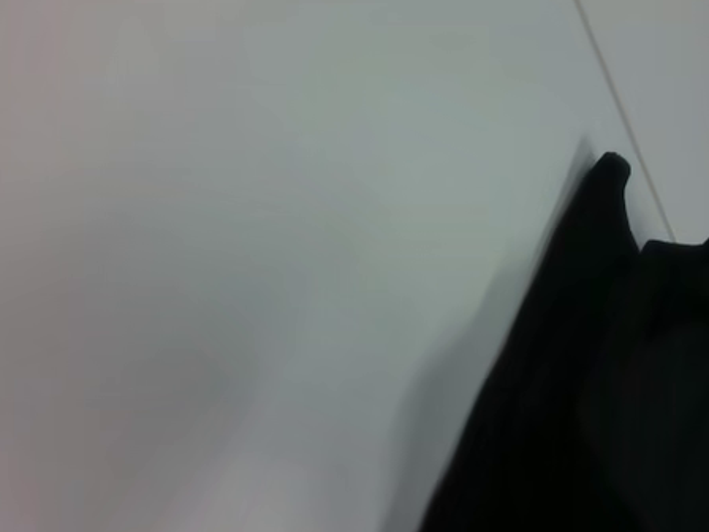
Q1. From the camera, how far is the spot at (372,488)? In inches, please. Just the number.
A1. 8.4

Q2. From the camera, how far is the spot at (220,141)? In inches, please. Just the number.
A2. 7.5

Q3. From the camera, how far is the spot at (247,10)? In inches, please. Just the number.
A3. 8.0

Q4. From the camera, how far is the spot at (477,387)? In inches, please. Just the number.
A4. 10.0

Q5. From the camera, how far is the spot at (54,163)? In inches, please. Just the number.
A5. 6.2

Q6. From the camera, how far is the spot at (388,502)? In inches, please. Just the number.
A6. 8.5

